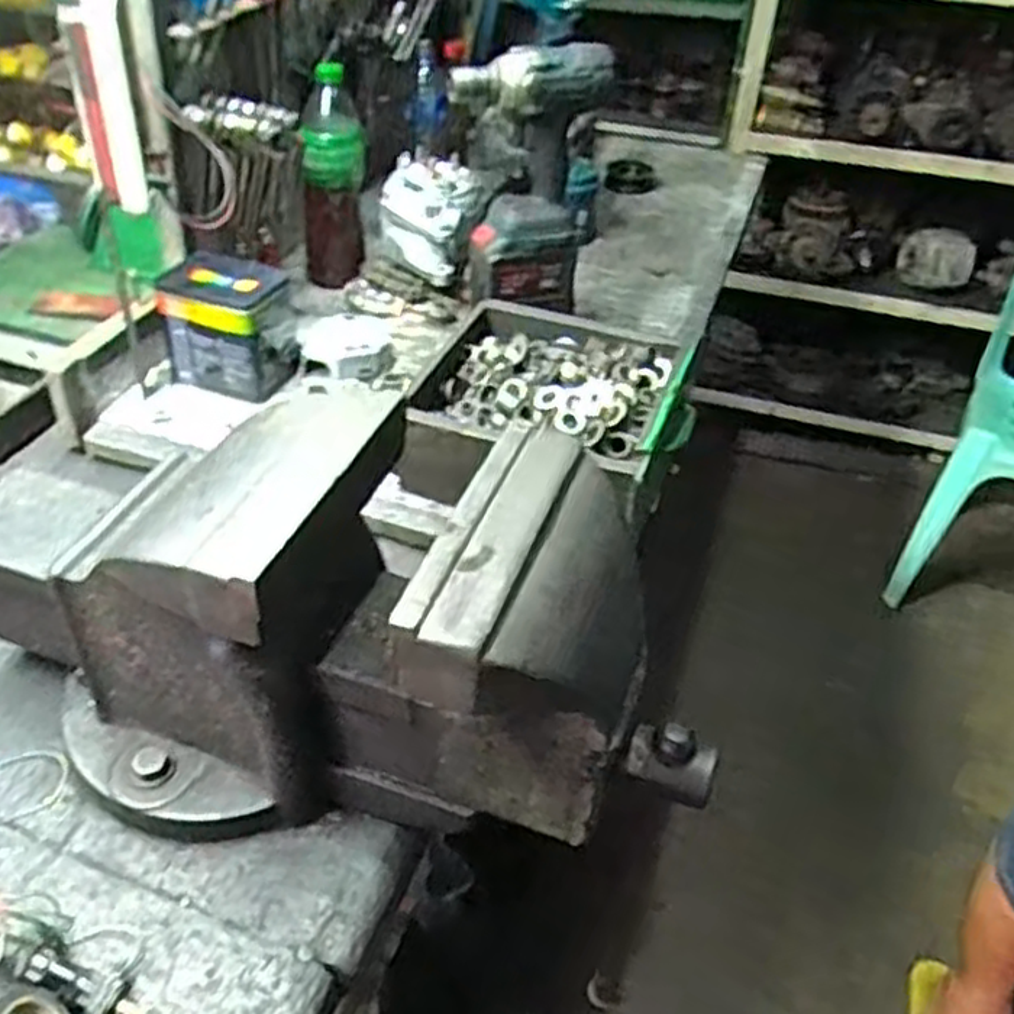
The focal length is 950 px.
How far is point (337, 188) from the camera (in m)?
1.134
